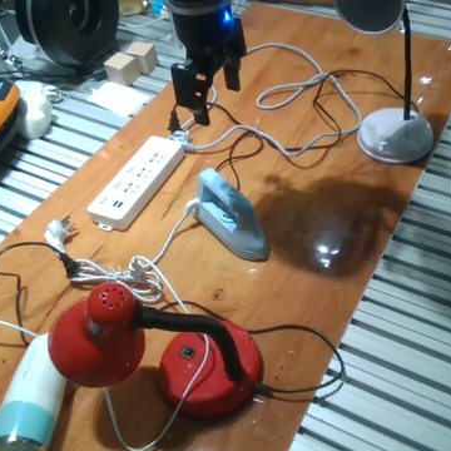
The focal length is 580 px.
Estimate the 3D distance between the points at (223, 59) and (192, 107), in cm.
8.9
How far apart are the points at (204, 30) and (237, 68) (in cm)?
13.0
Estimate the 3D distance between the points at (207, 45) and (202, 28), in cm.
2.5
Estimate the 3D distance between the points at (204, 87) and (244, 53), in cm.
10.9
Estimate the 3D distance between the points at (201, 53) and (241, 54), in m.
0.11
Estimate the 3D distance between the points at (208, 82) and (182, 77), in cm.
4.4
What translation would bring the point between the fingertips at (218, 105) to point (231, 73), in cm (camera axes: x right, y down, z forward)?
1.8, -4.9, 0.5
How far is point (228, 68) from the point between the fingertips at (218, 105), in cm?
5.7
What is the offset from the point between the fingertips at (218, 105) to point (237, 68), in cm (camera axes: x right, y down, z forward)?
2.8, -5.4, -0.2
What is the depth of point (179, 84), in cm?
73.9
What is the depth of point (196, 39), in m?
0.72
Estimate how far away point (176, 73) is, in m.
0.73
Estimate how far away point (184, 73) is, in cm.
72.3
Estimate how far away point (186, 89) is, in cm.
73.9
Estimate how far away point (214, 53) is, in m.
0.77
